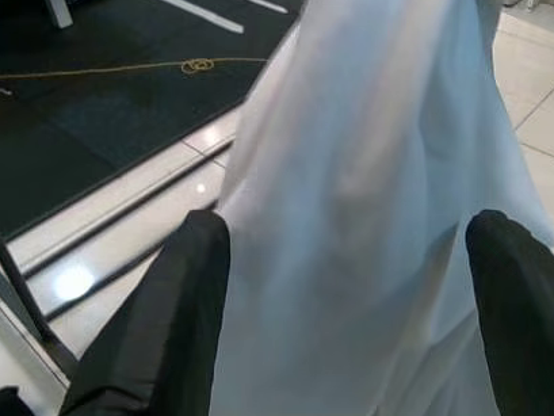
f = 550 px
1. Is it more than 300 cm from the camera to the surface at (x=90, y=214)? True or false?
False
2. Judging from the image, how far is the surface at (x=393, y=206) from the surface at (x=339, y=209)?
The distance is about 1.0 cm.
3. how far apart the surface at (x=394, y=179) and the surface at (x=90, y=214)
I get 111.9 cm.
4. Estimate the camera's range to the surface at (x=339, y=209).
10.1 cm.
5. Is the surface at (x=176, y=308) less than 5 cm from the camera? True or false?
False
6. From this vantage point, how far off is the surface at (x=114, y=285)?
About 104.1 cm.
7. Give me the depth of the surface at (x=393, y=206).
9.6 cm, roughly.
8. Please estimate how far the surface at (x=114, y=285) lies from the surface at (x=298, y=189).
Approximately 100.0 cm.
